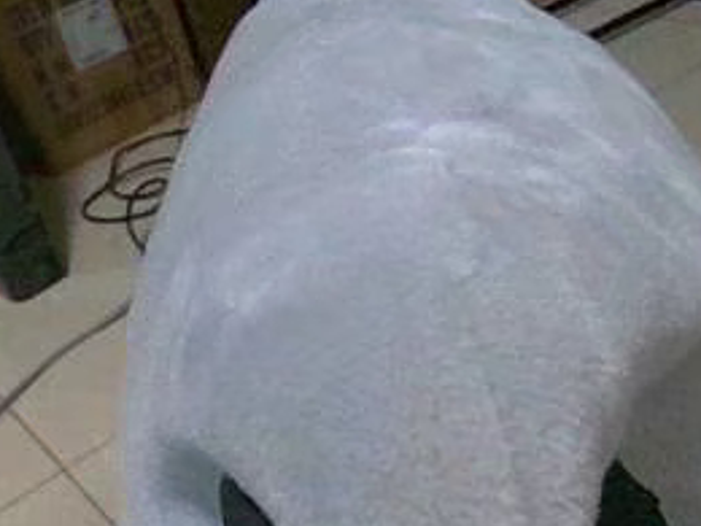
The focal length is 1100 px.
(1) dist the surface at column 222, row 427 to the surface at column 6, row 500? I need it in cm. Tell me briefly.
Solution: Looks like 108.4cm.
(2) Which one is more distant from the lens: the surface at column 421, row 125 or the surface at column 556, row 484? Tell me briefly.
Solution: The surface at column 421, row 125.
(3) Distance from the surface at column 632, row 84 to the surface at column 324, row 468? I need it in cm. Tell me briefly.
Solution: Around 10.8cm, point to point.
